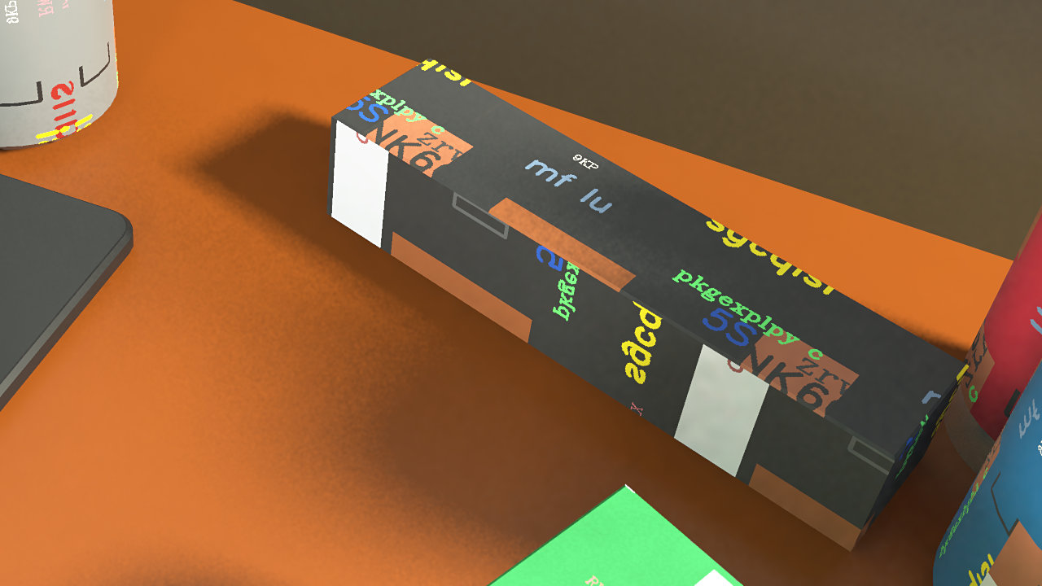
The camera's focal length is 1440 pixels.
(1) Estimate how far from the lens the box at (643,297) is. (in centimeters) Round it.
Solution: 40
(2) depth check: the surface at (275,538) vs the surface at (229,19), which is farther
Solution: surface at (229,19)
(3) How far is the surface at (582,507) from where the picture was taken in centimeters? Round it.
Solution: 39
